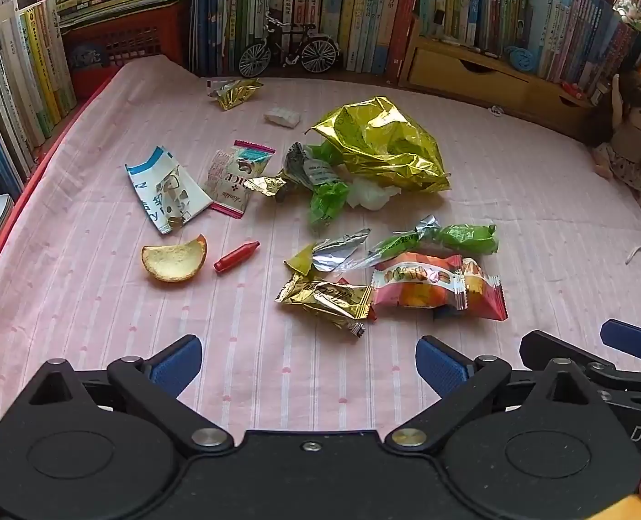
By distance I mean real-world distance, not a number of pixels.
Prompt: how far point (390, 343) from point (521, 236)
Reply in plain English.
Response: About 22.4 centimeters apart.

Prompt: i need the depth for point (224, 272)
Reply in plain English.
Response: Its depth is about 29.1 centimeters.

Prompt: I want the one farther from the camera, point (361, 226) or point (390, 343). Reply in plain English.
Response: Point (361, 226), it's more distant.

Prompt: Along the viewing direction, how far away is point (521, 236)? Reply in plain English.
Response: Roughly 35.8 centimeters.

